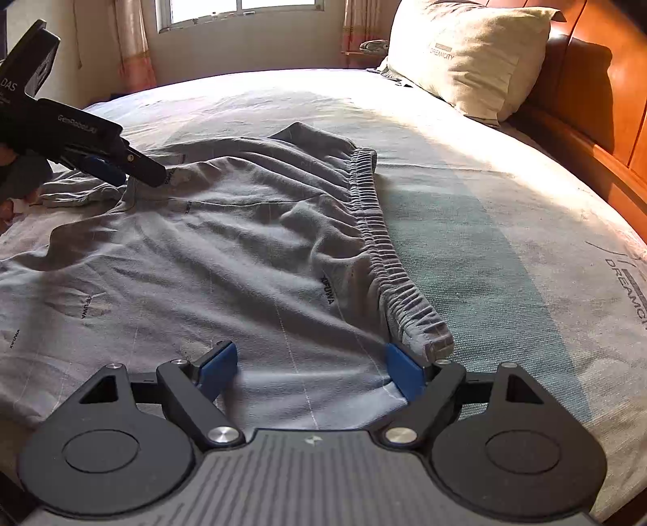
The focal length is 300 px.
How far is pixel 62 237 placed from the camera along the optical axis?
8.59 inches

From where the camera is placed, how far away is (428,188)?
0.925 feet

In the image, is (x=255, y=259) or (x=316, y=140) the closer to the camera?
(x=255, y=259)

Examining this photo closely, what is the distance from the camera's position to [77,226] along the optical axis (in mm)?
225

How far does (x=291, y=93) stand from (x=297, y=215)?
56.2 cm

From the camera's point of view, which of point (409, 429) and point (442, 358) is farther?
point (442, 358)

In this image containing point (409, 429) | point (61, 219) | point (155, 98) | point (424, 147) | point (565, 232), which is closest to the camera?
point (409, 429)

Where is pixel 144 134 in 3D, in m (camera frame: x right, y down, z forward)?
(-0.336, -0.287, 0.481)

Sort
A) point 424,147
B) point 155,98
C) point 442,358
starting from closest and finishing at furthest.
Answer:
point 442,358 < point 424,147 < point 155,98

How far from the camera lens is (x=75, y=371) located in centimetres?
14.0

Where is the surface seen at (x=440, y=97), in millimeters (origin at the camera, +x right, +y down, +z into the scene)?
(344, -489, 655)

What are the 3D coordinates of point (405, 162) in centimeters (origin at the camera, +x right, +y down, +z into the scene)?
(11.0, -13.8, 32.8)

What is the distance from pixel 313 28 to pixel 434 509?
8.627 feet

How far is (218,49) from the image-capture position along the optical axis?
1842 mm

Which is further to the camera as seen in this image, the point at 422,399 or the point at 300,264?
the point at 300,264

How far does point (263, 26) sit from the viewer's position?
173.8 cm

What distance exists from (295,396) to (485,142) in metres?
0.498

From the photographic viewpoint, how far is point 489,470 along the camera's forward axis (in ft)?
0.135

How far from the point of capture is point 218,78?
1.026 metres

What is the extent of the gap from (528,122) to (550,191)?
36.4 cm

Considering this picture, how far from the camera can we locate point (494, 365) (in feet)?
0.467

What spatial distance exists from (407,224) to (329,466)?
0.214m

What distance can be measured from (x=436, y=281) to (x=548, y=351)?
3.57 inches
